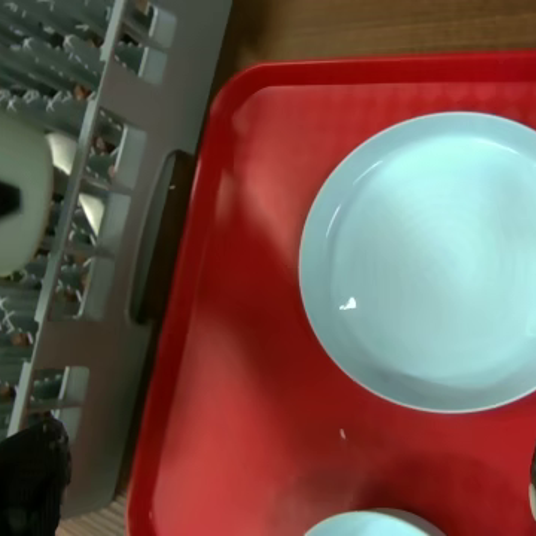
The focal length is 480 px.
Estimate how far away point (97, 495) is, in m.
0.381
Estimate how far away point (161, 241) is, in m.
0.399
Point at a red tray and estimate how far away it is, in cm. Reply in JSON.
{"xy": [277, 448], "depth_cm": 34.3}
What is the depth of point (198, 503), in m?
0.364
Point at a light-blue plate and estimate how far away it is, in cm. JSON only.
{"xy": [456, 253], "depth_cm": 30.7}
